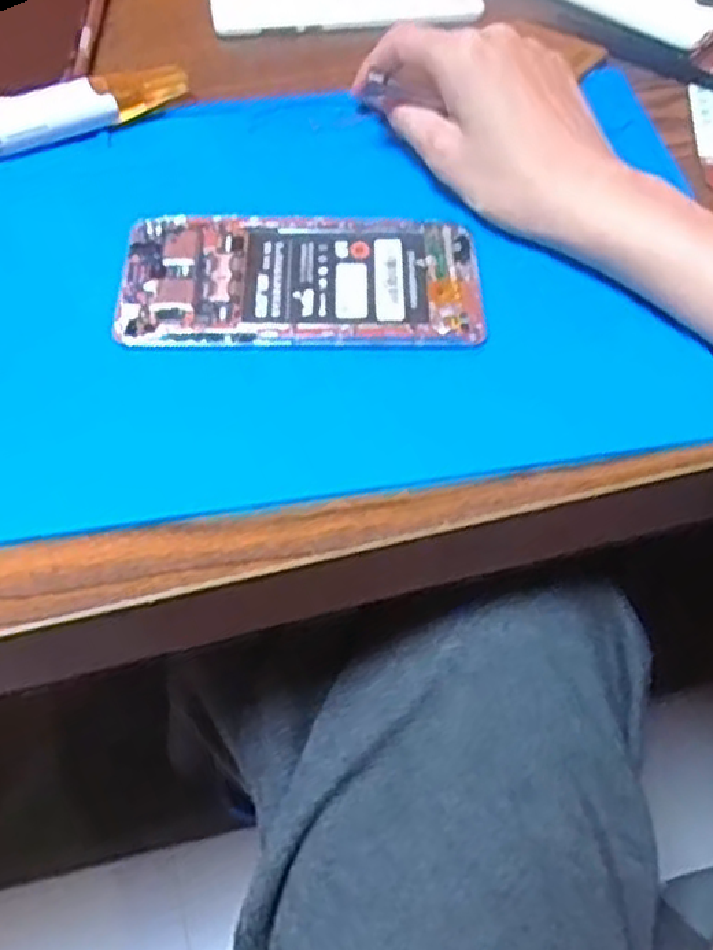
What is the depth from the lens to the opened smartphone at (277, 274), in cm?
39.0
